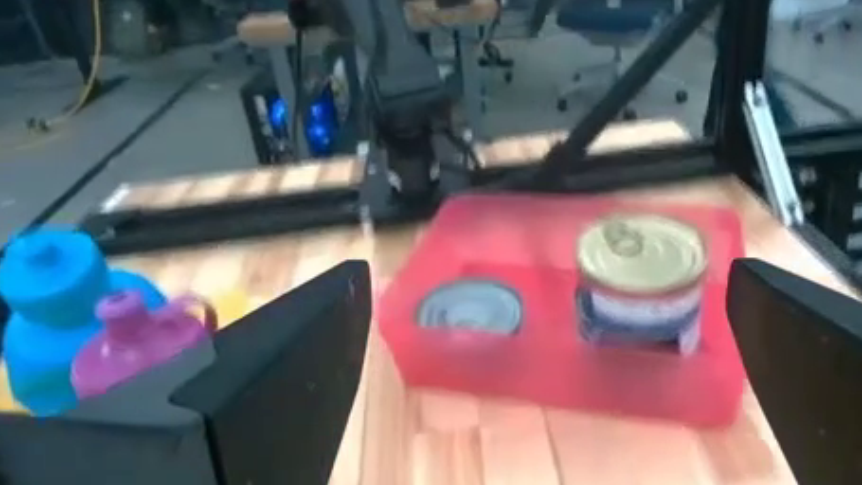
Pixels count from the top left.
**Question:** What's the along-axis gap between the gripper tips and the purple bottle at pixel 144,336? Answer in millimetres.
**Answer:** About 99 mm.

**Question:** What's the along-axis gap between the gripper tips and the small tin can at pixel 641,251? Answer in millimetres.
**Answer:** About 263 mm.

**Question:** What's the along-axis gap between the gripper tips and the blue bottle at pixel 55,277? Answer in millimetres.
**Answer:** About 182 mm.

**Question:** Right or left: which way to slide the gripper toward the small tin can at pixel 641,251?
**Answer:** Right.

**Question:** Relative to the gripper's current aim, how far over and up or down is the purple bottle at pixel 144,336? Answer in millimetres.
**Answer:** Left 146 mm, then down 79 mm.

